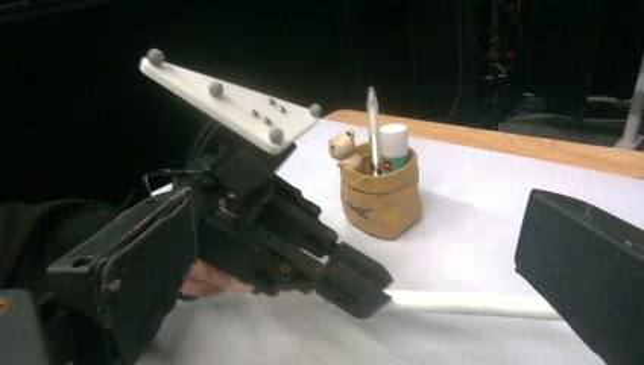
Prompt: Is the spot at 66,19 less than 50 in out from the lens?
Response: Yes

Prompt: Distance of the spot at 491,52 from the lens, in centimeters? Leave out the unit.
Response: 178.4

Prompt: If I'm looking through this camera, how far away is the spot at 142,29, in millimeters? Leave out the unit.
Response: 953

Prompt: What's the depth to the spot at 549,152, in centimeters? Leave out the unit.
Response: 43.5

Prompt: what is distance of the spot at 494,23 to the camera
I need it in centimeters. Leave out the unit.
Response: 178.7

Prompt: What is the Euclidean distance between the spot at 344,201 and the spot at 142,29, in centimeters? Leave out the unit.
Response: 93.4

